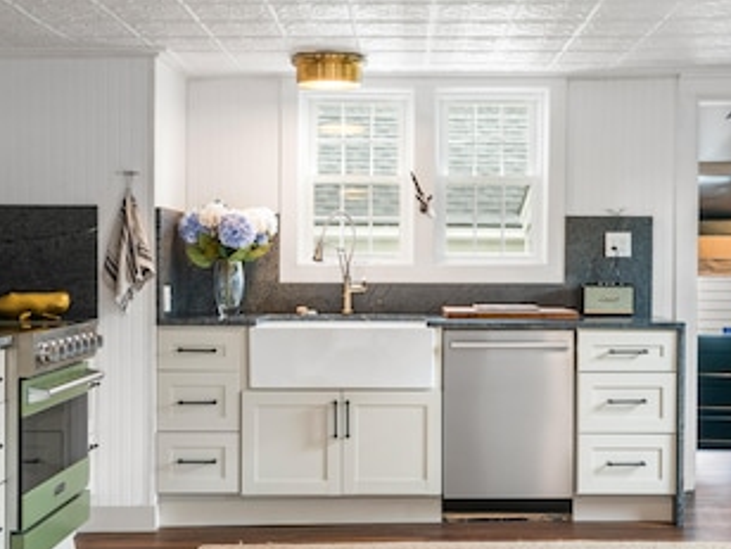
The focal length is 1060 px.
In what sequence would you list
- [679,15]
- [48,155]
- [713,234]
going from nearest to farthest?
[679,15]
[48,155]
[713,234]

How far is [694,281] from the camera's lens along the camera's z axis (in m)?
5.77

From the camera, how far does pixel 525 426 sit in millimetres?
5114

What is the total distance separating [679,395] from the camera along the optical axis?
5082mm

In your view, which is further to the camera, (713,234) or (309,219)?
(713,234)

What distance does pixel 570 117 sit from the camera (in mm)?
5762

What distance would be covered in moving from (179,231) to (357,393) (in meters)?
1.31

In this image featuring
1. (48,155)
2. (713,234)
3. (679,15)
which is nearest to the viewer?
(679,15)

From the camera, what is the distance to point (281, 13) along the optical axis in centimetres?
448

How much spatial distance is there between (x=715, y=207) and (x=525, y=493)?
335cm

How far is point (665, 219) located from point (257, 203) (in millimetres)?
2227

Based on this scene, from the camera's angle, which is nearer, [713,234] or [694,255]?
[694,255]

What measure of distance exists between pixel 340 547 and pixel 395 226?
1.95 metres

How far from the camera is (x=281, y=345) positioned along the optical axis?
16.8ft

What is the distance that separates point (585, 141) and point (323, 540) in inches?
101

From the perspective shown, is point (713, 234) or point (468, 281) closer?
point (468, 281)

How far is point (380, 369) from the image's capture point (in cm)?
512

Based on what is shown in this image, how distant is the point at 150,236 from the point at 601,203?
2.40 metres

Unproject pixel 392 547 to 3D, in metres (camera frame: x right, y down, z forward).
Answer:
(0.12, 1.20, 4.62)

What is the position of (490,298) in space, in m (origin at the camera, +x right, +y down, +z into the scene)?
(0.69, 0.13, 5.81)

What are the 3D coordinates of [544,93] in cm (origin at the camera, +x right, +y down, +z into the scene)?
(99, -99, 583)

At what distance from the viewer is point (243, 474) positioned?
5151 millimetres

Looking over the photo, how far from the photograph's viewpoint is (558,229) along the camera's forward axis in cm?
577
